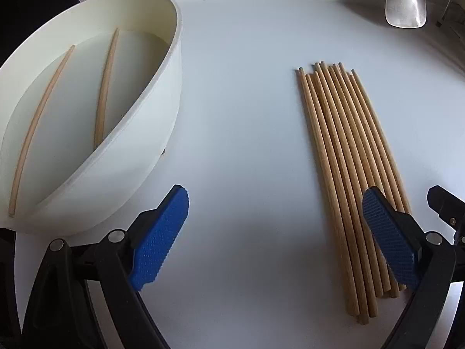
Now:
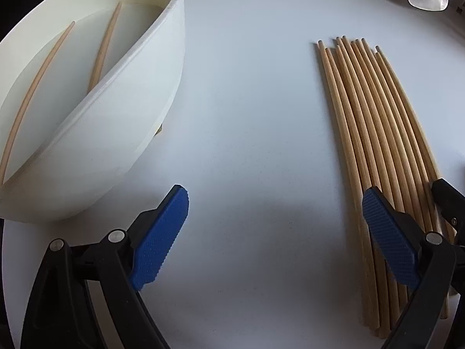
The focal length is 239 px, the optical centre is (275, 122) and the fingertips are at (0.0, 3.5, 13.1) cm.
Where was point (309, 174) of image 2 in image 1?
[292, 187]
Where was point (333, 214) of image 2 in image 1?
[314, 220]
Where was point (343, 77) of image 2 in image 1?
[320, 100]
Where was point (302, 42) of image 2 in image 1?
[284, 68]
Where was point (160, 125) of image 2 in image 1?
[164, 149]
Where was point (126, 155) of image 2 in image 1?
[137, 176]
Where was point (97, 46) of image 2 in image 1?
[100, 72]
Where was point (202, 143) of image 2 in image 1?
[199, 161]
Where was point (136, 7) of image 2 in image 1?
[133, 34]
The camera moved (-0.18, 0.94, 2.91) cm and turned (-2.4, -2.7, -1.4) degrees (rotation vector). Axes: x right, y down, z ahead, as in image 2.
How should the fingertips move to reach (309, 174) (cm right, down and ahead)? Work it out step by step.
Same point in image 1: (292, 187)
Lens distortion: small
Corrected for the turn = (292, 187) rotated by (2.4, 2.7, 1.4) degrees = (302, 177)
Parallax in x = 302 - 309 = -7 px, too small to triangulate
Depth: about 15.2 cm
Right of the camera = (x - centre x) * depth / focal length = (309 - 275) * 15.2 / 239 = 2.2 cm
Down from the camera = (y - centre y) * depth / focal length = (174 - 122) * 15.2 / 239 = 3.3 cm
Offset = (right, down, depth) - fingertips = (2.2, 3.3, 15.2) - (0.0, 3.5, 13.1) = (2.2, -0.2, 2.1) cm
If I closed now, would that point be between the fingertips? no
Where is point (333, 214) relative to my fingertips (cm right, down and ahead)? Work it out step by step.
Same point in image 1: (314, 220)
Lens distortion: too large to triangulate
Depth: about 13.7 cm
Right of the camera: about 3.6 cm
Down from the camera: about 5.6 cm
Offset = (right, down, depth) - fingertips = (3.6, 5.6, 13.7) - (0.0, 3.5, 13.1) = (3.6, 2.1, 0.6) cm
If I closed now, would that point be between the fingertips? no
